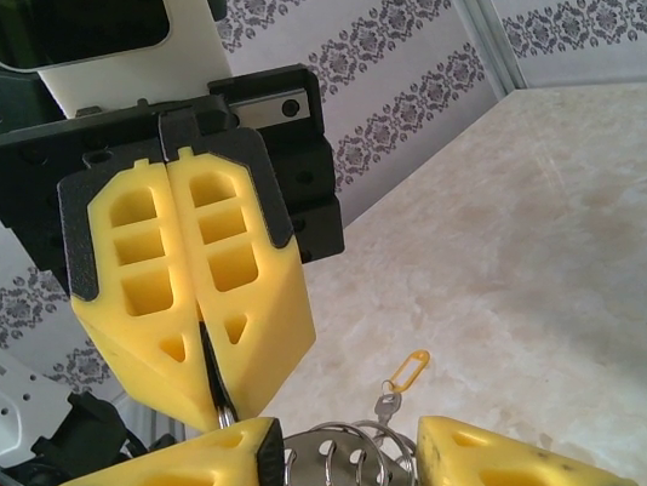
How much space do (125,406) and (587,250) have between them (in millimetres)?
663

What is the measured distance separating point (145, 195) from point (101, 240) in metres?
0.016

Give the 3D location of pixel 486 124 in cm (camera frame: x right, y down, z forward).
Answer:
(26.1, -19.0, 75.7)

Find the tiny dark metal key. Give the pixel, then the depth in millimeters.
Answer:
(387, 402), 411 millimeters

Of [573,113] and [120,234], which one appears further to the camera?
[573,113]

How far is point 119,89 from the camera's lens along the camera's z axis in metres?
0.145

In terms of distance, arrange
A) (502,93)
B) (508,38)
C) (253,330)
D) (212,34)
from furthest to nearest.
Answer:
(502,93) > (508,38) > (212,34) > (253,330)

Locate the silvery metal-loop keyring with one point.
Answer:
(339,478)

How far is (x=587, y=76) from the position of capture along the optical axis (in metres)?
0.691

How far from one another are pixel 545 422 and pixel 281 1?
64.8 cm

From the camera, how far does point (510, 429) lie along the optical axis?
0.322 m

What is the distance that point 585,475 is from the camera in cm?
6.4

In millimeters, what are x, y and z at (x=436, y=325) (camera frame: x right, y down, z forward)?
(110, 80, 454)

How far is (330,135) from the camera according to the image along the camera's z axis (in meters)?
0.773

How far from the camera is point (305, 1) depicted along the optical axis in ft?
2.339

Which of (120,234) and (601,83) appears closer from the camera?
(120,234)

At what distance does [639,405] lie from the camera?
283mm

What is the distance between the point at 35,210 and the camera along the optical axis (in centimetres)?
14.1

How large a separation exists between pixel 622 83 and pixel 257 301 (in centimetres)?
73.1
